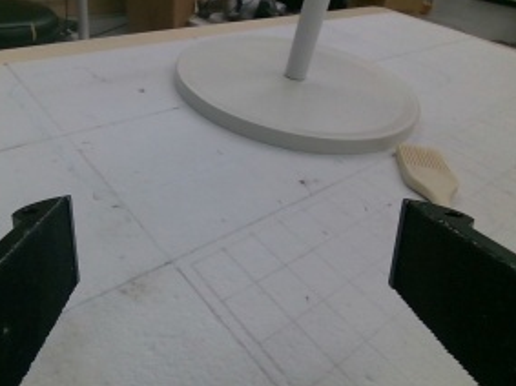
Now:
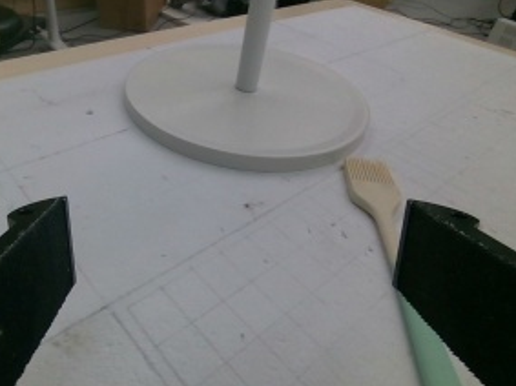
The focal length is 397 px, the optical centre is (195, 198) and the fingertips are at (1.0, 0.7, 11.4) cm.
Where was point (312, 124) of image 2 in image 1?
[363, 112]
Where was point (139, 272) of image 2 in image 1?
[200, 233]
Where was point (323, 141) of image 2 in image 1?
[375, 128]
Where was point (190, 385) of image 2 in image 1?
[258, 338]
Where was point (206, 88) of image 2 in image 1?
[256, 74]
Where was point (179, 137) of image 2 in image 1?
[234, 115]
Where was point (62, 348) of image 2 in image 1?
[130, 296]
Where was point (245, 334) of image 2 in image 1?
[309, 296]
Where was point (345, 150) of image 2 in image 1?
[397, 138]
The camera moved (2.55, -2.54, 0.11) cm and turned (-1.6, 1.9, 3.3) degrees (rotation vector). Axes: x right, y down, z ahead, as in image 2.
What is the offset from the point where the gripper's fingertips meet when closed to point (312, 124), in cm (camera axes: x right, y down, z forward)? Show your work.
Match in image 1: (363, 112)
Lens distortion: small
With the camera's turn undone = (363, 112) rotated by (1.6, -1.9, -3.3) degrees = (343, 92)
Disparity in y = 92 - 124 = -32 px
Pixels from centre = 92 - 198 = -106 px
Depth = (focal length × move down - pixels from centre × move ahead) / disparity = (397 × (-2.54) - (-106) × 0.11) / (-32) = (-1008.38 - (-11.66)) / (-32) = -996.72 / (-32) = 31.1 cm
Right of the camera = (x - centre x) × depth / focal length = (312 - 195) × 31.1 / 397 = 9.2 cm
Down from the camera = (y - centre y) × depth / focal length = (124 - 198) × 31.1 / 397 = -5.8 cm
From the fingertips = (right, down, depth) - fingertips = (9.2, -5.8, 31.1) - (1.0, 0.7, 11.4) = (8.2, -6.5, 19.7) cm
Would closing now pinch that exact spot? no
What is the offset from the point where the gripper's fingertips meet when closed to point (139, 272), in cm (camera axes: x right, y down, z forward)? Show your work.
Match in image 1: (200, 233)
Lens distortion: small
With the camera's turn undone = (200, 233) rotated by (1.6, -1.9, -3.3) degrees = (189, 222)
Disparity in x = 189 - 139 = 50 px
Pixels from centre = 189 - 195 = -6 px
Depth = (focal length × move right - pixels from centre × move ahead) / disparity = (397 × 2.55 - (-6) × 0.11) / 50 = (1012.35 - (-0.66)) / 50 = 1013.01 / 50 = 20.3 cm
Right of the camera = (x - centre x) × depth / focal length = (139 - 195) × 20.3 / 397 = -2.9 cm
Down from the camera = (y - centre y) × depth / focal length = (272 - 198) × 20.3 / 397 = 3.8 cm
From the fingertips = (right, down, depth) - fingertips = (-2.9, 3.8, 20.3) - (1.0, 0.7, 11.4) = (-3.9, 3.1, 8.9) cm
Would closing now pinch that exact spot? no
